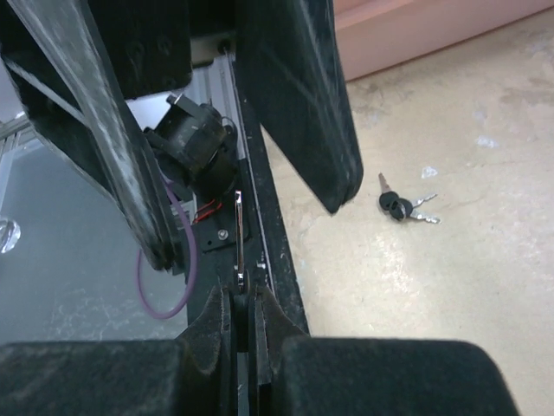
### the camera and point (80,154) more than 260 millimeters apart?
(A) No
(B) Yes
(A)

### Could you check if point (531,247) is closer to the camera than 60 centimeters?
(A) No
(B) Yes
(B)

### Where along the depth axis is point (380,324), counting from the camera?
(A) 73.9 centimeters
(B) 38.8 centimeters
(B)

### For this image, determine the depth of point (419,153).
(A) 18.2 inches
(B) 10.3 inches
(A)

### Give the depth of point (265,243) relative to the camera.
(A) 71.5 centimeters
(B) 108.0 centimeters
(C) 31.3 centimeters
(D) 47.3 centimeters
(D)

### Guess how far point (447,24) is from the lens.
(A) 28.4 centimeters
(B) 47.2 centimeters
(B)

